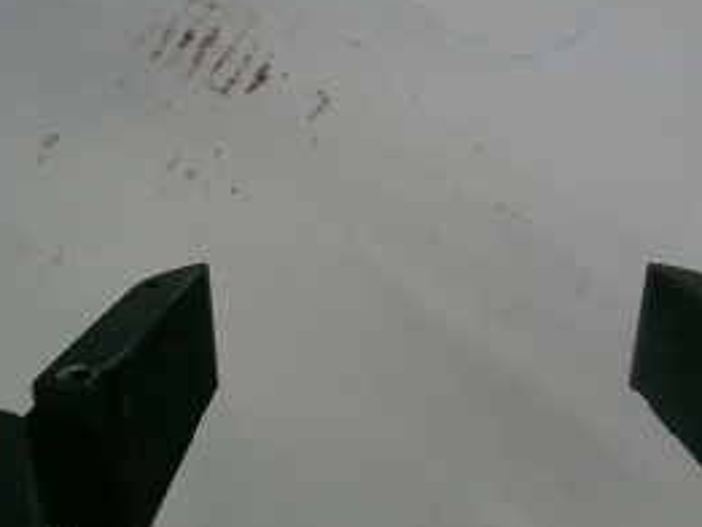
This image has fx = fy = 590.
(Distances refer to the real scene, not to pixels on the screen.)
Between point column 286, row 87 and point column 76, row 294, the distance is 13 cm.
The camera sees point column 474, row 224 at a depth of 23 cm.
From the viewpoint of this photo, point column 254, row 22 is 28 cm away.
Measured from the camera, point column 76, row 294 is 25 cm away.
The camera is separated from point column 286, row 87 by 27 cm.
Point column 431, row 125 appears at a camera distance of 25 cm.
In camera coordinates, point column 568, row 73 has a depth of 25 cm.
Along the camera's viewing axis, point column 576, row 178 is 23 cm out.
